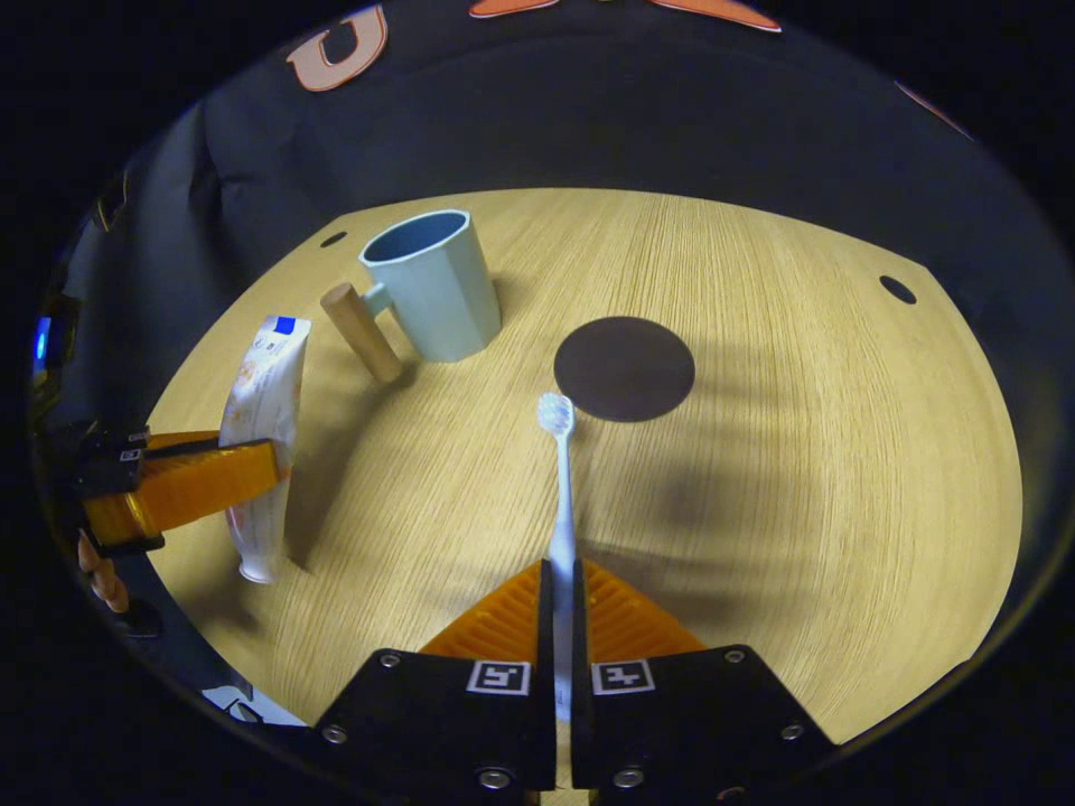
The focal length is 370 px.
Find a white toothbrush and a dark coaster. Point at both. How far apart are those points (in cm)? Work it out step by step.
White toothbrush: at (555, 406), depth ≈ 19.2 cm
Dark coaster: at (620, 359), depth ≈ 23.0 cm
Offset in the image plane ≈ 5.8 cm
Depth offset = 23.0 - 19.2 = 3.8 cm
Total distance = sqrt(offset in the image plane^2 + depth offset^2) = sqrt(5.8^2 + 3.8^2) = 6.9 cm
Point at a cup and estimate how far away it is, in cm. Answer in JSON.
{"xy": [421, 259], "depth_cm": 17.8}
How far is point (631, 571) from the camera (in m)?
0.165
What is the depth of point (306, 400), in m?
0.265
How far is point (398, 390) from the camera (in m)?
0.248
